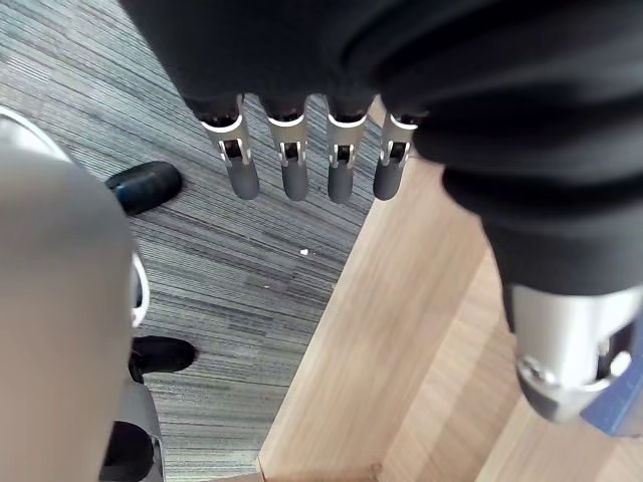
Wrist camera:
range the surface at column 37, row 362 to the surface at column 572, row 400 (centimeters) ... 22
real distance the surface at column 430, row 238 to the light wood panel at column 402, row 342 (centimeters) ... 28
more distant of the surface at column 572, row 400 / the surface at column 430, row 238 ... surface at column 430, row 238
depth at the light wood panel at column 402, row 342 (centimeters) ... 78
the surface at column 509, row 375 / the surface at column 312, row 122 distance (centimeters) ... 70
